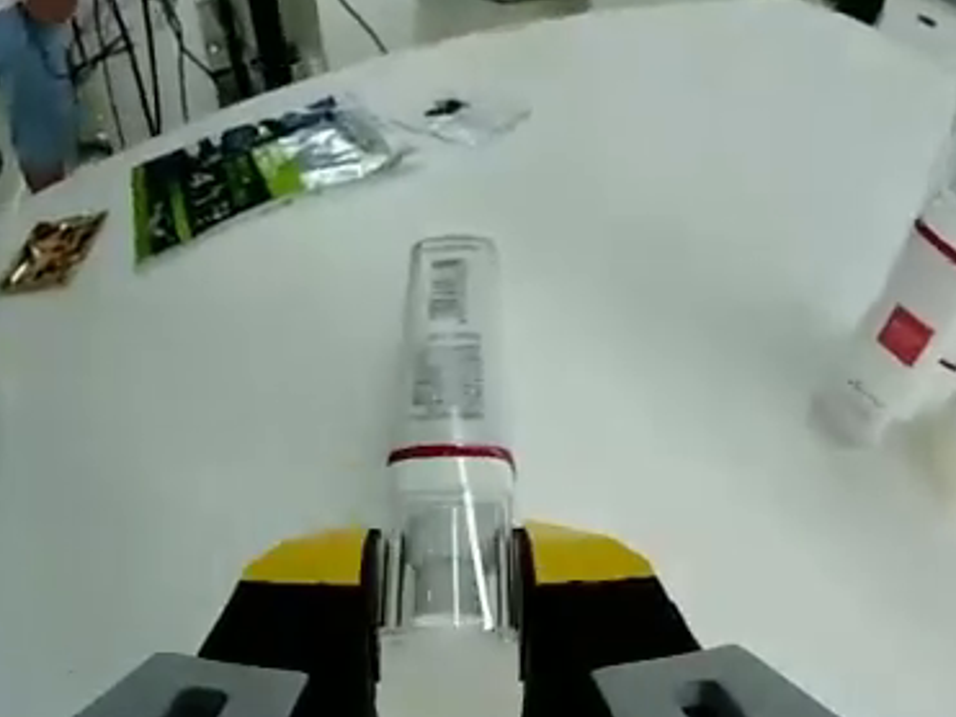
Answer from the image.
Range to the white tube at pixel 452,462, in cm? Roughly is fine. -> 11 centimetres.
